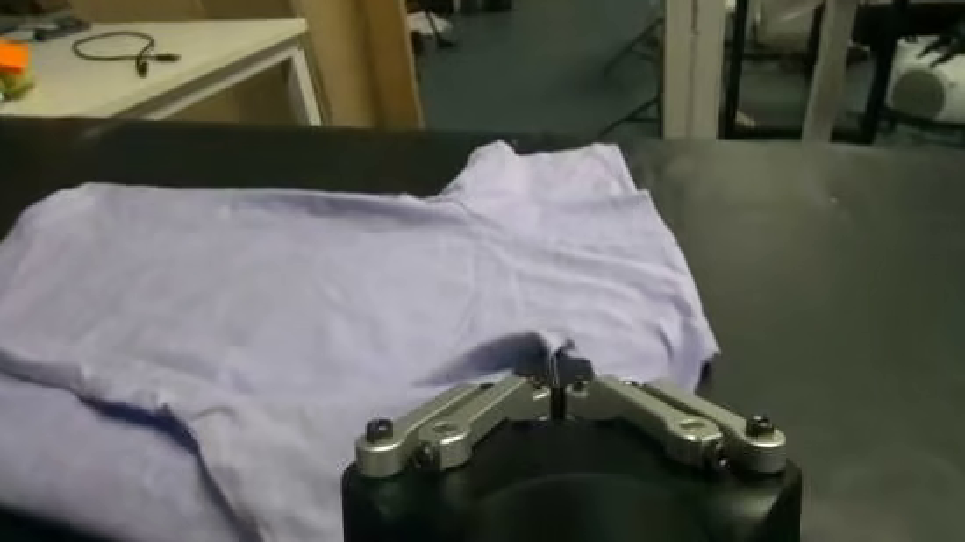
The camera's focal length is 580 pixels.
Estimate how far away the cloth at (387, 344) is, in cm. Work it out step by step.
Physical size ≈ 38.1 cm
Edges: (22, 381), (700, 313)
Size in the image = √((700 − 22)² + (381 − 313)²) = 681 px
Distance from the camera = focal length × physical size / size in the image = 580 × 38.1 / 681 = 32.4 cm
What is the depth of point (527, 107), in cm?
289.4
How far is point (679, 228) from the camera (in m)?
0.429
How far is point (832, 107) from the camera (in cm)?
133.4
